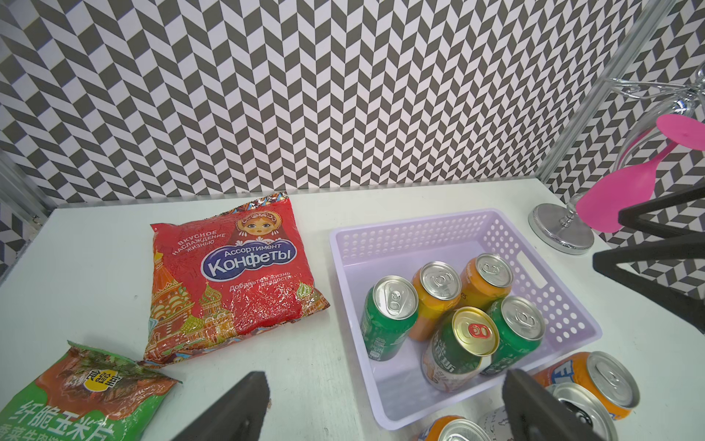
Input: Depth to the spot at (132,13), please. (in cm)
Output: It's 32.3 centimeters away.
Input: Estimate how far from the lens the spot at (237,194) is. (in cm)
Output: 53.4 centimeters.
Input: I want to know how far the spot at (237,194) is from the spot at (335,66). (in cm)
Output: It's about 31.6 centimeters.
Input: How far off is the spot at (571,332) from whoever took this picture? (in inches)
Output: Roughly 15.1 inches from the viewpoint.
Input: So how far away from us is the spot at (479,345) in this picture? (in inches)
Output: Estimated at 10.9 inches.
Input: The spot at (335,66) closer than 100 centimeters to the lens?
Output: Yes
